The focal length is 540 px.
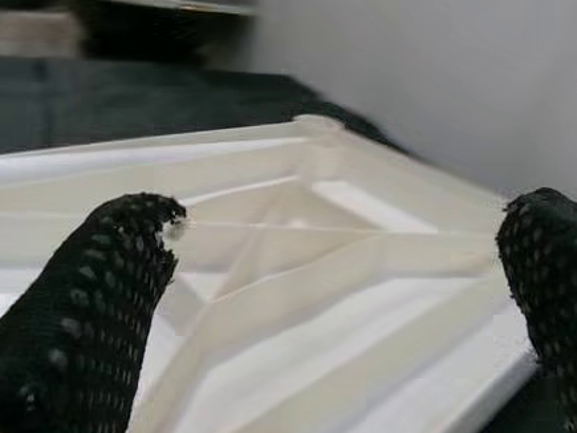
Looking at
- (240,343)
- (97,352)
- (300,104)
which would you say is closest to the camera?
(97,352)

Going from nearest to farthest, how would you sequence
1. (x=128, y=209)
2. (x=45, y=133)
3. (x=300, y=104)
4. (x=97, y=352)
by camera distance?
1. (x=97, y=352)
2. (x=128, y=209)
3. (x=45, y=133)
4. (x=300, y=104)

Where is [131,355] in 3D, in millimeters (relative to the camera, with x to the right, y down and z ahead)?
(-23, 20, 80)

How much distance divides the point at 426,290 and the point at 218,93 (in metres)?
0.53

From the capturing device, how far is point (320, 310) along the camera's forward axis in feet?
1.04

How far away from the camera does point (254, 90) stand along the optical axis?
81.7 centimetres

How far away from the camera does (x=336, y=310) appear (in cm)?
32.2

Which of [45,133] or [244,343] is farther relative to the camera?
[45,133]

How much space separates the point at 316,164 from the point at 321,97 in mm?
340

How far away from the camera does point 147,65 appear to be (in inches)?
32.44

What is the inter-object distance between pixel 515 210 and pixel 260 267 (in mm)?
255

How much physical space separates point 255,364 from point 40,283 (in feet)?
0.68

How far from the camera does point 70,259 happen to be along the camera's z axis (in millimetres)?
75

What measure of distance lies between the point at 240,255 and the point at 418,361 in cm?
12.3

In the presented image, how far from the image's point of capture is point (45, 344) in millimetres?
62

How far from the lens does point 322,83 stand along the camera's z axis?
873 mm

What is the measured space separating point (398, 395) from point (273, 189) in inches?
9.49

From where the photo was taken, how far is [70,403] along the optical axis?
6.2cm

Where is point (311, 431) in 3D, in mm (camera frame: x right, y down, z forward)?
(10, 94, 244)

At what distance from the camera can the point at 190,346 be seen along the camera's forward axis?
258 mm

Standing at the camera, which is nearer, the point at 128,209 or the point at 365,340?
the point at 128,209

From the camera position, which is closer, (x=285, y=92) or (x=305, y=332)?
(x=305, y=332)

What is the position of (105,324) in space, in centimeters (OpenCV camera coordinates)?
(-2.4, 1.4, 7.1)
